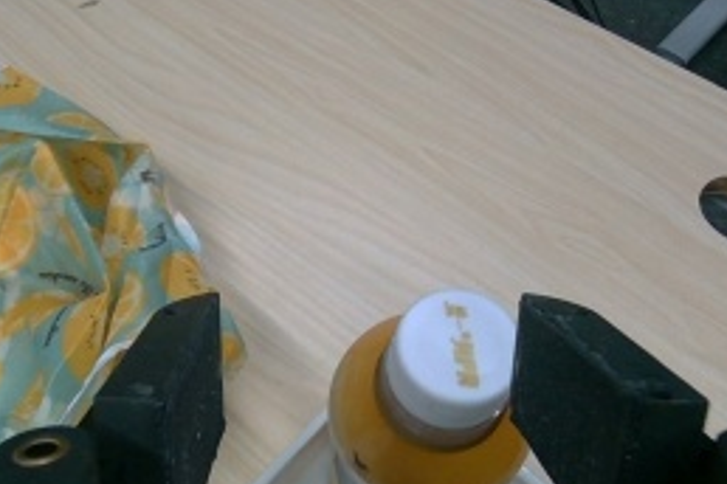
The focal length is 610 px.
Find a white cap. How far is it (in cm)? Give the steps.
Location: (449, 358)
Edge pixels: (442, 426), (455, 291)
Size in pixels = √((455 - 442)² + (426 - 291)²) = 136 px
Physical size ≈ 3.2 cm
Distance = focal length · physical size / size in pixels = 610 · 3.2 / 136 = 14.4 cm
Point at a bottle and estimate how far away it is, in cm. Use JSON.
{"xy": [429, 443], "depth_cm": 15.5}
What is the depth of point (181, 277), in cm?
28.1
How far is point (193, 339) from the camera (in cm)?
8.6
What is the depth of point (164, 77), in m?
0.41
